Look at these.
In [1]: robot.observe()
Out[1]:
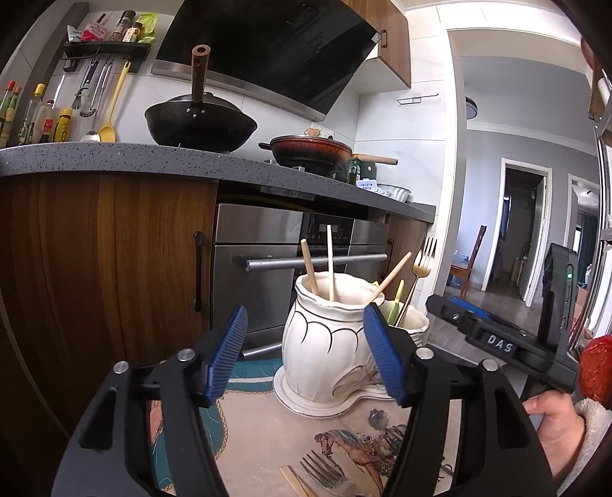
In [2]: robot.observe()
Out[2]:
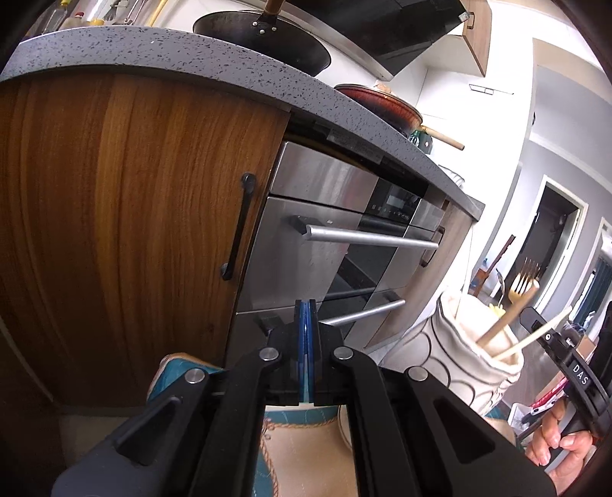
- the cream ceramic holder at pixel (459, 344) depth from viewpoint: 11 cm
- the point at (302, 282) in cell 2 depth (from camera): 43 cm
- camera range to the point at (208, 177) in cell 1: 35 cm
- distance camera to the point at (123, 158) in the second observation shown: 18 cm
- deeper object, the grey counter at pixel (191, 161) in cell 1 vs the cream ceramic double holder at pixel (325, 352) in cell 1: The grey counter
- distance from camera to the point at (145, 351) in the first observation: 35 cm
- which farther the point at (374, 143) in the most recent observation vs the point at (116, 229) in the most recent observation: The point at (374, 143) in the most recent observation
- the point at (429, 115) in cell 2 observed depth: 103 cm
